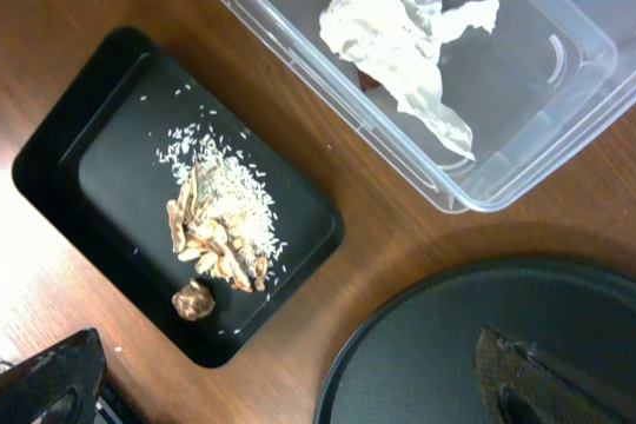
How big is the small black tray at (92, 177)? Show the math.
Actual span ≈ 27.7 cm
Edge pixels: (66, 93), (282, 303)
Apparent span = √((282 - 66)² + (303 - 93)²) = 301 px
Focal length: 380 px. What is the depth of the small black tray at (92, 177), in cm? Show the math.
Depth = focal length × actual span / apparent span = 380 × 27.7 / 301 = 35.0 cm
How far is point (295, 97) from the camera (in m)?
0.351
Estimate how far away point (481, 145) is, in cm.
32.9
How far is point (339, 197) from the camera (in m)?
0.350
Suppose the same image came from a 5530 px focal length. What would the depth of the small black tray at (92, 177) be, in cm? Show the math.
Depth = focal length × actual span / apparent span = 5530 × 27.7 / 301 = 508.9 cm
